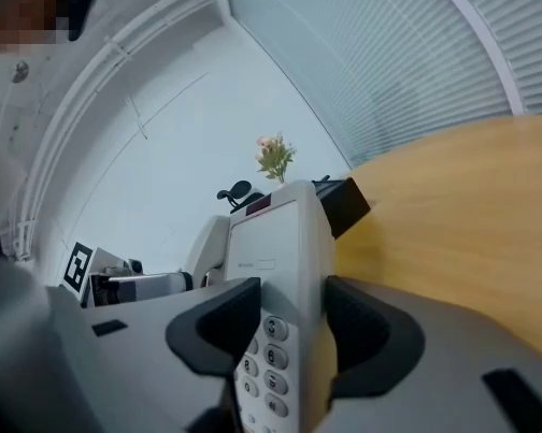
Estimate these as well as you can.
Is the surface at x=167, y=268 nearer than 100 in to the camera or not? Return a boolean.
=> True
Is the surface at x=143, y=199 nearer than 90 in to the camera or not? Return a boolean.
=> True
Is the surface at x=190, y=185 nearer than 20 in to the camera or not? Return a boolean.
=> False
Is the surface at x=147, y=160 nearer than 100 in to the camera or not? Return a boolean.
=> True
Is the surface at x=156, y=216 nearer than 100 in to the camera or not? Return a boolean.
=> True
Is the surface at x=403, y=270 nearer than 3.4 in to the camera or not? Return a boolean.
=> False
